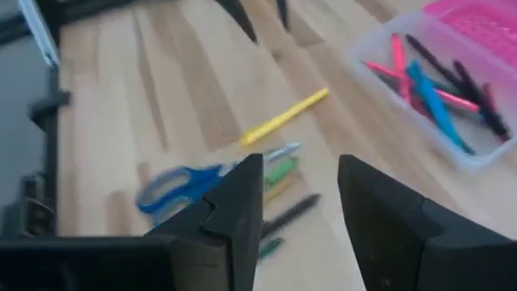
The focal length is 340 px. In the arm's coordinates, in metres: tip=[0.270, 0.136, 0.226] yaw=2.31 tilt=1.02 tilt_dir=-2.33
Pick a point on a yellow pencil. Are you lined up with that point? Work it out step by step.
Yellow pencil: pixel (261, 131)
Where the gripper would land if lowered vertically: below the picture
Gap right in the picture ≈ -0.054 m
Gap up in the picture ≈ 0.184 m
Picture right, in the arm's axes = (cos(yaw), sin(yaw)) = (cos(2.31), sin(2.31)) = (-0.674, 0.739)
Picture up, in the arm's axes = (-sin(yaw), cos(yaw)) = (-0.739, -0.674)
Move = gap right · picture right + gap up · picture up = -0.054 · (-0.674, 0.739) + 0.184 · (-0.739, -0.674) = (-0.100, -0.164) m
New position = tip + move = (0.270, 0.136) + (-0.100, -0.164) = (0.170, -0.028) m
Length of the move = √((-0.100)² + (-0.164)²) = 0.192 m
Lined up (within 0.02 m)? 0.192 ≥ 0.02, so no
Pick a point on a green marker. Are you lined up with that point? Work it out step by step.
Green marker: pixel (286, 165)
Where the gripper would land if lowered vertically: below the picture
Gap right in the picture ≈ -0.024 m
Gap up in the picture ≈ 0.136 m
Picture right, in the arm's axes = (cos(yaw), sin(yaw)) = (cos(2.31), sin(2.31)) = (-0.674, 0.739)
Picture up, in the arm's axes = (-sin(yaw), cos(yaw)) = (-0.739, -0.674)
Move = gap right · picture right + gap up · picture up = -0.024 · (-0.674, 0.739) + 0.136 · (-0.739, -0.674) = (-0.084, -0.109) m
New position = tip + move = (0.270, 0.136) + (-0.084, -0.109) = (0.186, 0.027) m
Length of the move = √((-0.084)² + (-0.109)²) = 0.138 m
Lined up (within 0.02 m)? 0.138 ≥ 0.02, so no
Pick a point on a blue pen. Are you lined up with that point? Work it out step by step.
Blue pen: pixel (421, 81)
Where the gripper would land if lowered vertically: below the picture
Gap right in the picture ≈ 0.145 m
Gap up in the picture ≈ 0.229 m
Picture right, in the arm's axes = (cos(yaw), sin(yaw)) = (cos(2.31), sin(2.31)) = (-0.674, 0.739)
Picture up, in the arm's axes = (-sin(yaw), cos(yaw)) = (-0.739, -0.674)
Move = gap right · picture right + gap up · picture up = 0.145 · (-0.674, 0.739) + 0.229 · (-0.739, -0.674) = (-0.267, -0.047) m
New position = tip + move = (0.270, 0.136) + (-0.267, -0.047) = (0.003, 0.089) m
Length of the move = √((-0.267)² + (-0.047)²) = 0.271 m
Lined up (within 0.02 m)? 0.271 ≥ 0.02, so no
